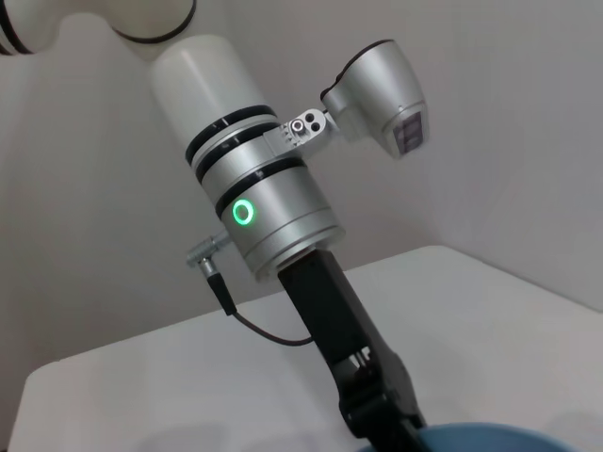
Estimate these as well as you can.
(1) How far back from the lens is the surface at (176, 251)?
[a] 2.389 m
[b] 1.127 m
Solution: [b]
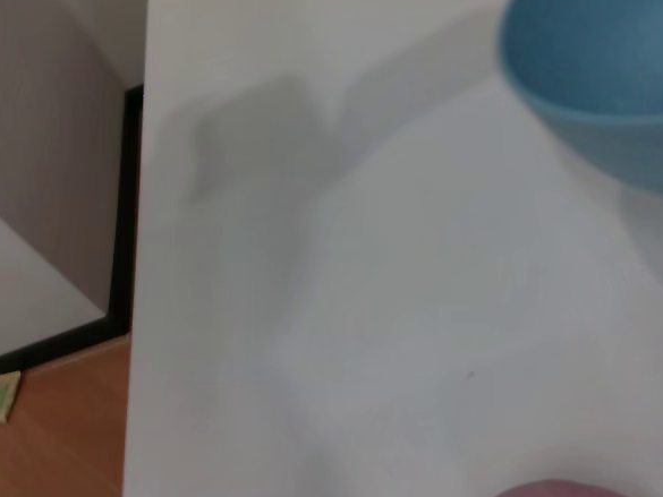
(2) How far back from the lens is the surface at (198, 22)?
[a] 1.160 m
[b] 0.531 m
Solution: [b]
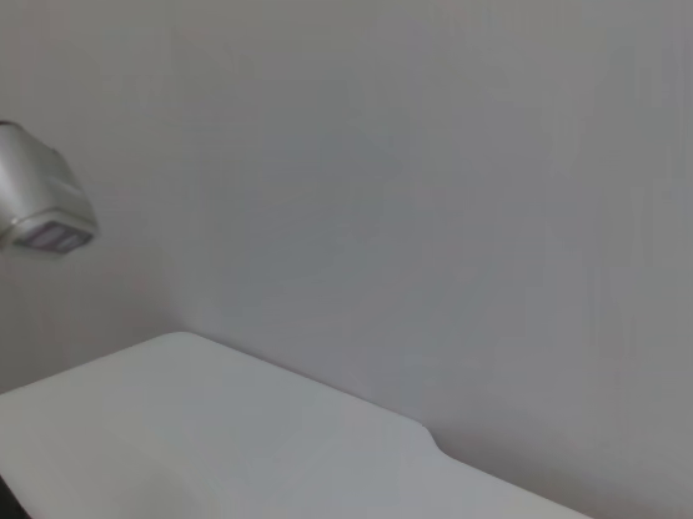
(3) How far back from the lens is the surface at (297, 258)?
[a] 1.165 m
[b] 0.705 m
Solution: [b]
